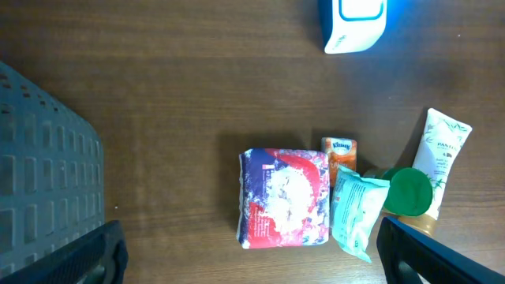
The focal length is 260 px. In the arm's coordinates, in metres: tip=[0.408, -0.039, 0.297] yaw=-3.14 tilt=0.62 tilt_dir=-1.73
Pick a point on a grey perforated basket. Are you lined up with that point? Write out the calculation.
Grey perforated basket: at (51, 152)
Spot straight below the gripper: (229, 194)
Offset right in the picture ≈ -0.176 m
Offset up in the picture ≈ 0.044 m
Picture right, in the arm's axes = (cos(yaw), sin(yaw)) = (cos(-3.14), sin(-3.14)) = (-1.000, -0.002)
Picture up, in the arm's axes = (-sin(yaw), cos(yaw)) = (0.002, -1.000)
Move = offset right × picture right + offset up × picture up = -0.176 × (-1.000, -0.002) + 0.044 × (0.002, -1.000) = (0.176, -0.044) m
New position = tip + move = (0.408, -0.039) + (0.176, -0.044) = (0.584, -0.083) m
Distance to move = √(0.176² + (-0.044)²) = 0.181 m
Lined up (within 0.02 m)? 0.181 ≥ 0.02, so no
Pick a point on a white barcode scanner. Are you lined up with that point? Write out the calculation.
White barcode scanner: at (353, 18)
Spot straight below the gripper: (229, 194)
Offset right in the picture ≈ 0.178 m
Offset up in the picture ≈ 0.266 m
Picture right, in the arm's axes = (cos(yaw), sin(yaw)) = (cos(-3.14), sin(-3.14)) = (-1.000, -0.002)
Picture up, in the arm's axes = (-sin(yaw), cos(yaw)) = (0.002, -1.000)
Move = offset right × picture right + offset up × picture up = 0.178 × (-1.000, -0.002) + 0.266 × (0.002, -1.000) = (-0.177, -0.266) m
New position = tip + move = (0.408, -0.039) + (-0.177, -0.266) = (0.231, -0.305) m
Distance to move = √((-0.177)² + (-0.266)²) = 0.320 m
Lined up (within 0.02 m)? 0.320 ≥ 0.02, so no
